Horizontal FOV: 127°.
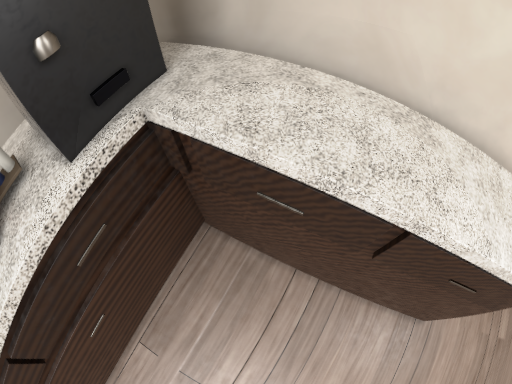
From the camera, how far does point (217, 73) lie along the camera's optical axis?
0.626 metres

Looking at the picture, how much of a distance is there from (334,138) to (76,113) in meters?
0.628

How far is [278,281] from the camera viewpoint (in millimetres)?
1191

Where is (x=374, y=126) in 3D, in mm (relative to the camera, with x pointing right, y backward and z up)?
(295, -510, 163)

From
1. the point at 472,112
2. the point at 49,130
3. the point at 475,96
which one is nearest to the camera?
the point at 49,130

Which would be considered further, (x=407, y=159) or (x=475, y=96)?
(x=475, y=96)

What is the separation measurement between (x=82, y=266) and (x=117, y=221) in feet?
0.624

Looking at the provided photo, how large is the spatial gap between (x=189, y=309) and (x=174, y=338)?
0.194 m

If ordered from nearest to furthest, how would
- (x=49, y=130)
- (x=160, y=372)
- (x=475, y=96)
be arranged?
1. (x=49, y=130)
2. (x=475, y=96)
3. (x=160, y=372)

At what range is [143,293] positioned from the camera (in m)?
0.950

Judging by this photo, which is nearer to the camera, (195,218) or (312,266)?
(312,266)

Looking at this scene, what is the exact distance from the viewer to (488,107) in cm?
51.1

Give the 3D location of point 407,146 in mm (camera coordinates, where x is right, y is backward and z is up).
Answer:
(374, -480, 112)

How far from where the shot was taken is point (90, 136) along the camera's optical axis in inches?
19.79

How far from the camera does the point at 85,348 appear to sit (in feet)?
2.021

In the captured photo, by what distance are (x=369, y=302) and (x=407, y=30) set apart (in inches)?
51.50

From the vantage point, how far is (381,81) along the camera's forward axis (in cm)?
73.4

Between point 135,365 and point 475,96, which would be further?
point 135,365

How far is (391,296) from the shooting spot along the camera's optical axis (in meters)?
0.890

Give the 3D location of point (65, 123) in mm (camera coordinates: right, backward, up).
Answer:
(-464, -413, 167)

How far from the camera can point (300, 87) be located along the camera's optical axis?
583mm

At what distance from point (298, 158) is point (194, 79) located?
1.340 feet

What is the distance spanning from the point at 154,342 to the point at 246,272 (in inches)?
26.54
